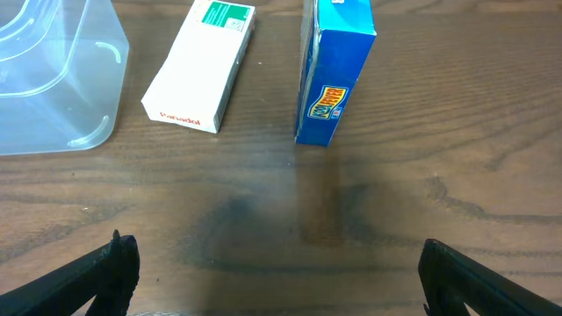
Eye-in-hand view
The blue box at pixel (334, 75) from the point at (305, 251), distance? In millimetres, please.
Around 107 mm.
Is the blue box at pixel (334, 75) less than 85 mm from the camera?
Nope.
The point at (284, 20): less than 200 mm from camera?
Nope.
